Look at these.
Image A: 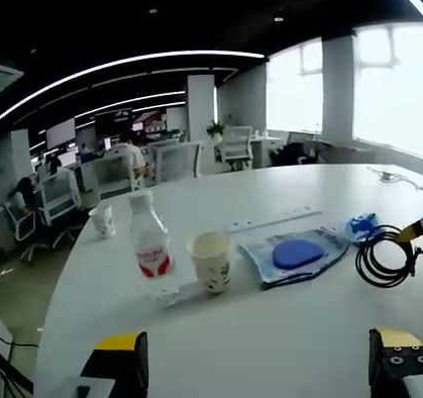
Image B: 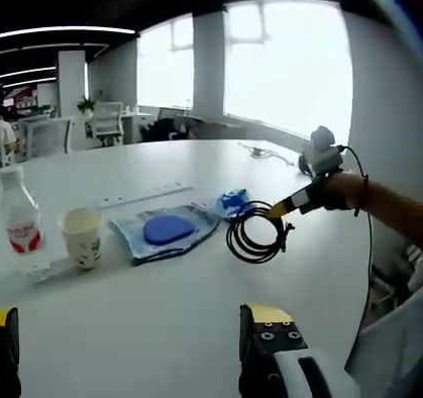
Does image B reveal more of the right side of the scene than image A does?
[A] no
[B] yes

B

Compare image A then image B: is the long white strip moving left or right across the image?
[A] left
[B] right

A

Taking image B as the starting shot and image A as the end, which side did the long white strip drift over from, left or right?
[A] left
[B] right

A

